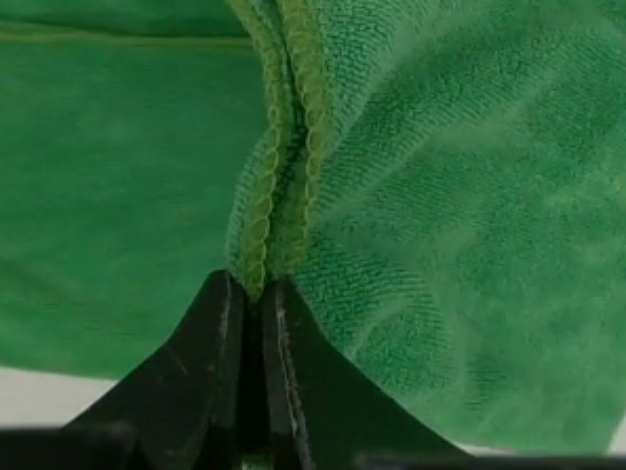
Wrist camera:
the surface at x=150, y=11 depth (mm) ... 242
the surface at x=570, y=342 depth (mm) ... 276
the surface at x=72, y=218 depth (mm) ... 267
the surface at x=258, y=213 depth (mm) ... 134
